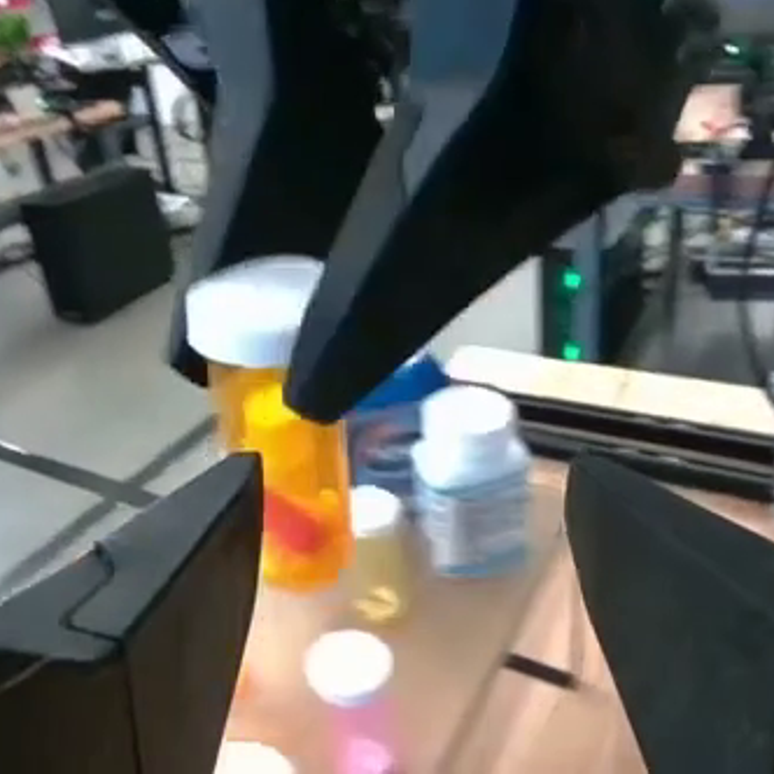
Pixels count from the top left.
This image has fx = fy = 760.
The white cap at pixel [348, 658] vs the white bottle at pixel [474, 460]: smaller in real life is the white cap.
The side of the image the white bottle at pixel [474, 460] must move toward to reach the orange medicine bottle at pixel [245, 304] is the left.
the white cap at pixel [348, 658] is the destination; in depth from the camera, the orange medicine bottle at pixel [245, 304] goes farther
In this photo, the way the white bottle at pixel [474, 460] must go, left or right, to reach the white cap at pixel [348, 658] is left.
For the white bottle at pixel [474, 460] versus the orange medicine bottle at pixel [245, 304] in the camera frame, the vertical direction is down.
